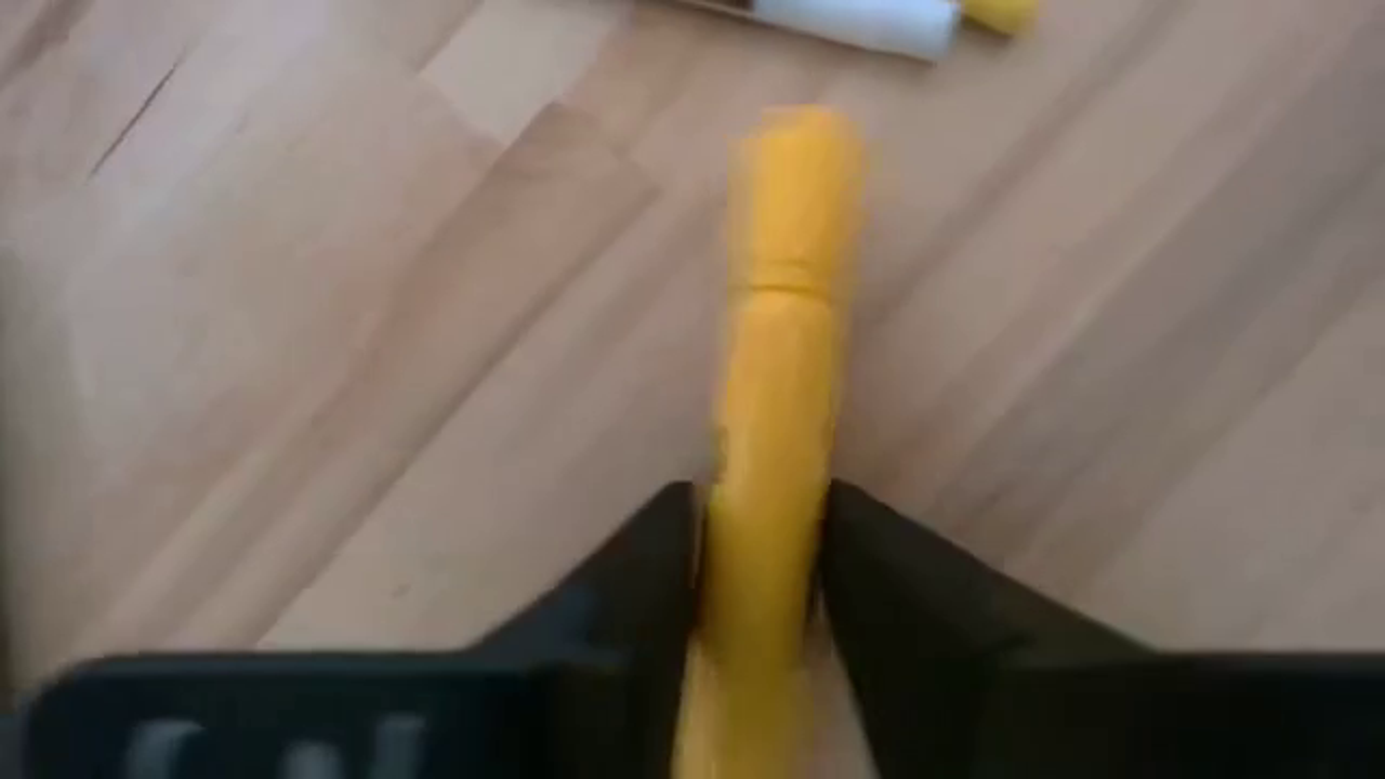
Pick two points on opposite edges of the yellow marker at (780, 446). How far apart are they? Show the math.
Real size ≈ 1.4 cm
Edge pixels: (718, 440), (830, 451)
Apparent size = √((830 - 718)² + (451 - 440)²) = 113 px
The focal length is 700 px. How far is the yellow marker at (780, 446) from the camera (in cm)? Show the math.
Depth = focal length × real size / apparent size = 700 × 1.4 / 113 = 8.7 cm
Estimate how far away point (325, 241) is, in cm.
11.4
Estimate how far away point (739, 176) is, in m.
0.104
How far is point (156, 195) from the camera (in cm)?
11.9
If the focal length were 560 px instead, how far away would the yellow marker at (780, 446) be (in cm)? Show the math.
Depth = focal length × real size / apparent size = 560 × 1.4 / 113 = 6.9 cm
